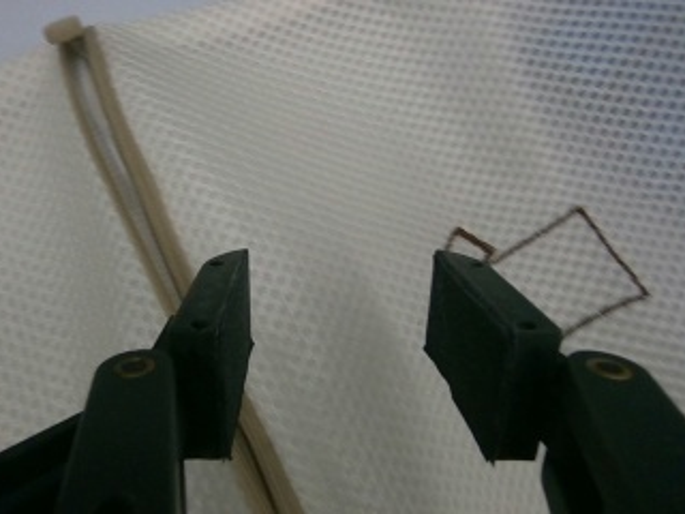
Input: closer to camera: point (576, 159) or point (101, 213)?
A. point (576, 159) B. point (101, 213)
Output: B. point (101, 213)
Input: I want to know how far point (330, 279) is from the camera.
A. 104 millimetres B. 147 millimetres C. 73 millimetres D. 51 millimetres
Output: B. 147 millimetres
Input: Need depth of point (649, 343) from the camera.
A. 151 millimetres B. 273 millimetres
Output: A. 151 millimetres
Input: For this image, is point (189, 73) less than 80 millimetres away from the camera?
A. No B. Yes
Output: A. No
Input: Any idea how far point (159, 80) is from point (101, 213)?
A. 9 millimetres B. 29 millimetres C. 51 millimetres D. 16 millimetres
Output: C. 51 millimetres
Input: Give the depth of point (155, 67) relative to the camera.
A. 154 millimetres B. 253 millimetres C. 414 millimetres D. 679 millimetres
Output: A. 154 millimetres
